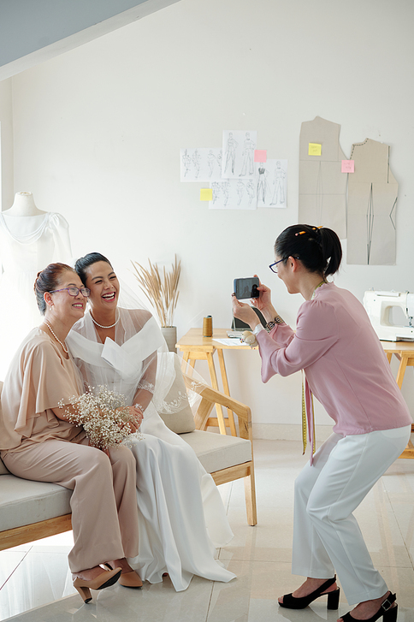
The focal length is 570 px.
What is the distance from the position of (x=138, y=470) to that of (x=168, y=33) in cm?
353

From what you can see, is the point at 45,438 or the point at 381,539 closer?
the point at 45,438

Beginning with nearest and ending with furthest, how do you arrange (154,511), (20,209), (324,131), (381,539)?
(154,511) → (381,539) → (20,209) → (324,131)

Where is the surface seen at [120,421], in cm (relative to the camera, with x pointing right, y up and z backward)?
(-36, -46, -235)

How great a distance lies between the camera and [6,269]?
3.61 meters

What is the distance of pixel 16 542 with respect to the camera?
206 centimetres

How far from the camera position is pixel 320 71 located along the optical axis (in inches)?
172

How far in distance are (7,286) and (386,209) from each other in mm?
2847

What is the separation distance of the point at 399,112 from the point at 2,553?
399 cm

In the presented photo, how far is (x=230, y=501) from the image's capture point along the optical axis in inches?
130

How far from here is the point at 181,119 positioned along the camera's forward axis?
14.7 ft

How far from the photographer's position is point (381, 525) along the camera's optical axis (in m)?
2.97

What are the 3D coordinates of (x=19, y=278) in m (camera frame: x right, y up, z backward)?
(-1.17, 0.20, -3.52)

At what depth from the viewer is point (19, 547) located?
2.71m

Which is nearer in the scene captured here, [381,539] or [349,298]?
[349,298]

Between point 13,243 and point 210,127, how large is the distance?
6.05ft

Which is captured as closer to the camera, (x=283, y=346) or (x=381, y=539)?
(x=283, y=346)

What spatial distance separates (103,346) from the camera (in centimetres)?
262

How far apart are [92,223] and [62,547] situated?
2.66 m

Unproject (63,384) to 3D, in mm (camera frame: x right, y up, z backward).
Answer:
(-586, -301, -2314)

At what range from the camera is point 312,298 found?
2070 mm

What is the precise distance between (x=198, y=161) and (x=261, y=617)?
3325 mm

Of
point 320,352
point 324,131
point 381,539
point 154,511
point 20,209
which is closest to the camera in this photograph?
point 320,352
